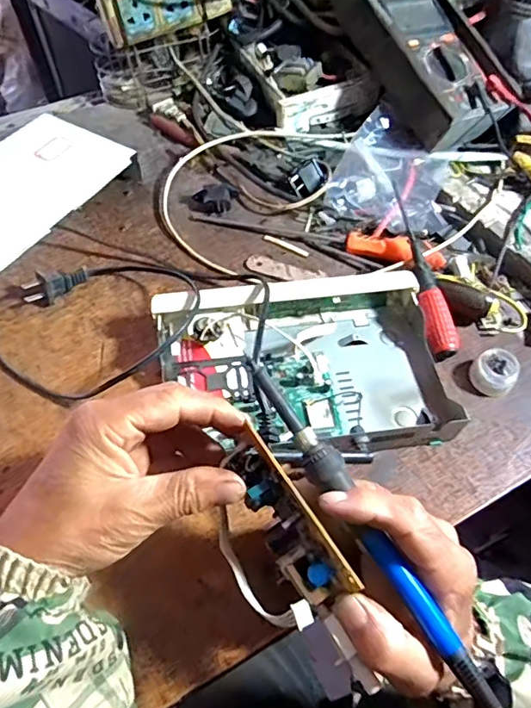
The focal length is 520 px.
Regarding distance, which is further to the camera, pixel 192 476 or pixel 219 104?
pixel 219 104

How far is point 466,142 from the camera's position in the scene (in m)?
0.55

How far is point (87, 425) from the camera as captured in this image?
266 millimetres

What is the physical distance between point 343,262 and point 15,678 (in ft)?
1.31

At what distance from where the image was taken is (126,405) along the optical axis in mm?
273

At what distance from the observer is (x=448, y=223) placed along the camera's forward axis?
511mm

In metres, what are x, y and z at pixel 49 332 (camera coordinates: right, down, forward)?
(-0.184, -0.018, 0.442)

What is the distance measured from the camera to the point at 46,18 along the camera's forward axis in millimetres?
1007

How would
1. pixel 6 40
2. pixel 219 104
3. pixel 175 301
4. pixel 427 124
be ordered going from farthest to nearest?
pixel 6 40 > pixel 219 104 > pixel 427 124 > pixel 175 301

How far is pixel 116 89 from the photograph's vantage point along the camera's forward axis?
0.64m

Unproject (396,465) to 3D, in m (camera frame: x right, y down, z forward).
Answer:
(0.098, 0.083, 0.386)

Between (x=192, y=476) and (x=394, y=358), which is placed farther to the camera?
(x=394, y=358)

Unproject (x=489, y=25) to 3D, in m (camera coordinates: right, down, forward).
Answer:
(0.280, -0.411, 0.644)

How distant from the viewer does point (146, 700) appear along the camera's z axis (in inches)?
11.92

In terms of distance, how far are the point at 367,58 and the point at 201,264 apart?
0.31 m

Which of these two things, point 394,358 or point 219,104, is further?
point 219,104

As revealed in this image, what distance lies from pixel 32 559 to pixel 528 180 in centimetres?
52.2

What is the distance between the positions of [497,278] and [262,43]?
42.1cm

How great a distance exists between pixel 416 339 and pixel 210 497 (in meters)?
0.25

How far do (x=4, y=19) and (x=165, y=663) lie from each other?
1715 mm

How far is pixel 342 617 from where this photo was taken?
26.1 centimetres

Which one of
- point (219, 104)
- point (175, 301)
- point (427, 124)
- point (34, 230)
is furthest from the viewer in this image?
point (219, 104)

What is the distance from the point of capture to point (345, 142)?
56.7cm
